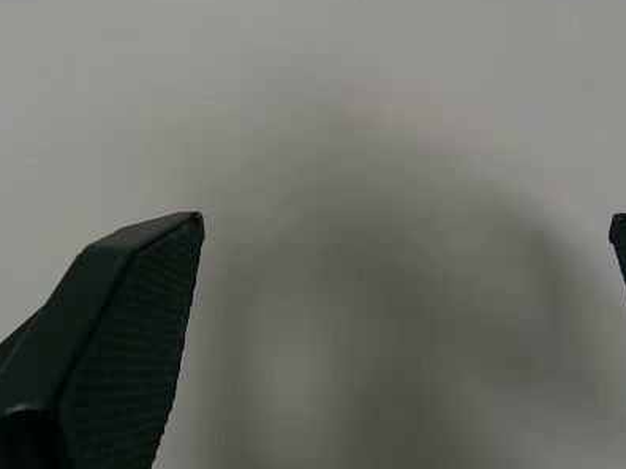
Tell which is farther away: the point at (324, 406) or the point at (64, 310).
The farther one is the point at (324, 406).

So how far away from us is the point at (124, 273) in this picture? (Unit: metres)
0.07 m, roughly.

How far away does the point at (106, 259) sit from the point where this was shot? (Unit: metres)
Close to 0.08 m.

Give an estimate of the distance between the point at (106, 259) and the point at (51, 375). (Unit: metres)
It comes to 0.02 m.

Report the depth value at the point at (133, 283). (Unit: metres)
0.07 m, roughly.

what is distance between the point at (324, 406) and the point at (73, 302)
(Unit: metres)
~0.07 m

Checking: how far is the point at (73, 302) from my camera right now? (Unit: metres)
Roughly 0.07 m from the viewpoint.

